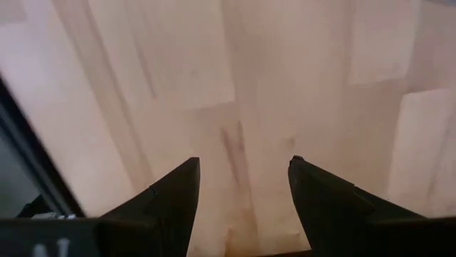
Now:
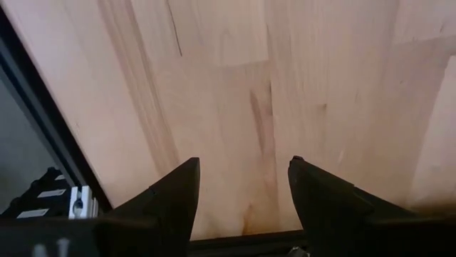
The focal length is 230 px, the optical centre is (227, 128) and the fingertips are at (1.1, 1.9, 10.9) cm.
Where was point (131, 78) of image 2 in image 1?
[110, 118]
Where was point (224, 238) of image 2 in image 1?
out of view
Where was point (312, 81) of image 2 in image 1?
[278, 118]
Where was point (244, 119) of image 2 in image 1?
[217, 154]
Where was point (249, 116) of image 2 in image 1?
[221, 151]
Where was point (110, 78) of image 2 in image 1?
[90, 118]
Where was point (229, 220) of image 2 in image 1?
[211, 245]
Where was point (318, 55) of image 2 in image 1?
[281, 95]
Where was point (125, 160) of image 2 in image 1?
[105, 188]
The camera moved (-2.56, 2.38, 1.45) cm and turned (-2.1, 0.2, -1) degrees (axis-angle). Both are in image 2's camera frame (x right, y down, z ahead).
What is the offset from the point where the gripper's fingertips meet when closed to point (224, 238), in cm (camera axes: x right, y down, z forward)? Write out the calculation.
In image 1: out of view, so can't triangulate
Depth ≈ 28.5 cm
Right of the camera = (x - centre x) · depth / focal length = (224 - 227) · 28.5 / 230 = -0.4 cm
Down from the camera = (y - centre y) · depth / focal length = (238 - 128) · 28.5 / 230 = 13.6 cm
Offset = (right, down, depth) - fingertips = (-0.4, 13.6, 28.5) - (1.1, 1.9, 10.9) = (-1.5, 11.7, 17.6) cm
Would closing now pinch that exact spot? no
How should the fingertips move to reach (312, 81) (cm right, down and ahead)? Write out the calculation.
In image 1: (278, 118)
Lens distortion: small
Without the rotation = (278, 118) rotated by (2.1, -0.2, 1) degrees = (278, 110)
Disparity in x = 278 - 312 = -34 px
Pixels from centre = 278 - 227 = 51 px
Depth = (focal length · move right - pixels from centre · move ahead) / disparity = (230 · (-2.56) - 51 · 1.45) / (-34) = (-588.8 - 73.95) / (-34) = -662.75 / (-34) = 19.5 cm
Right of the camera = (x - centre x) · depth / focal length = (312 - 227) · 19.5 / 230 = 7.2 cm
Down from the camera = (y - centre y) · depth / focal length = (81 - 128) · 19.5 / 230 = -4.0 cm
Offset = (right, down, depth) - fingertips = (7.2, -4.0, 19.5) - (1.1, 1.9, 10.9) = (6.1, -5.9, 8.6) cm
Would closing now pinch that exact spot? no
